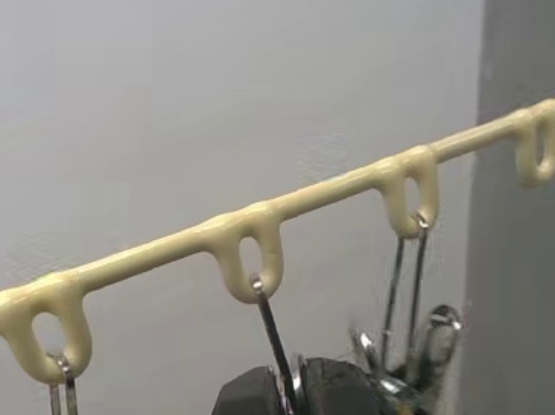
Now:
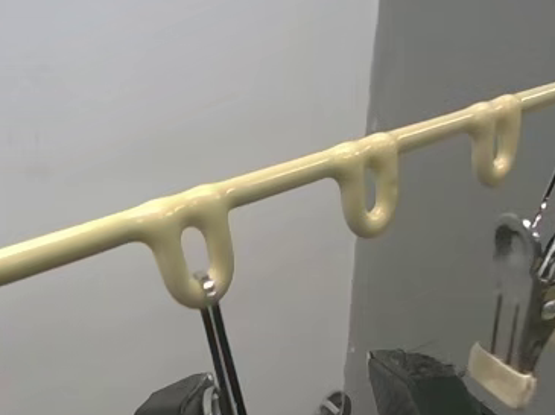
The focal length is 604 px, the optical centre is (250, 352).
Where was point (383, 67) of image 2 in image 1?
[503, 18]
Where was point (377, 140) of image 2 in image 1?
[547, 109]
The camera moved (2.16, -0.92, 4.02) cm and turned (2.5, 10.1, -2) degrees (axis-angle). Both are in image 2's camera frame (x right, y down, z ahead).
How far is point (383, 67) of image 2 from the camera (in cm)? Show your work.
Match in image 1: (503, 18)
Lens distortion: small
With the camera's turn undone = (503, 18) rotated by (-2.5, -10.1, 2) degrees = (391, 75)
Disparity in x = 391 - 383 = 8 px, too small to triangulate
Estimated depth ~ 76.6 cm
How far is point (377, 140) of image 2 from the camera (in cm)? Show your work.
Match in image 1: (547, 109)
Lens distortion: small
With the camera's turn undone = (547, 109) rotated by (-2.5, -10.1, 2) degrees = (428, 162)
Disparity in x = 428 - 377 = 51 px
Pixels from centre = 428 - 250 = 178 px
Depth = (focal length * move right - pixels from centre * move ahead) / disparity = (604 * 2.16 - 178 * 4.02) / 51 = (1304.64 - 715.56) / 51 = 589.08 / 51 = 11.6 cm
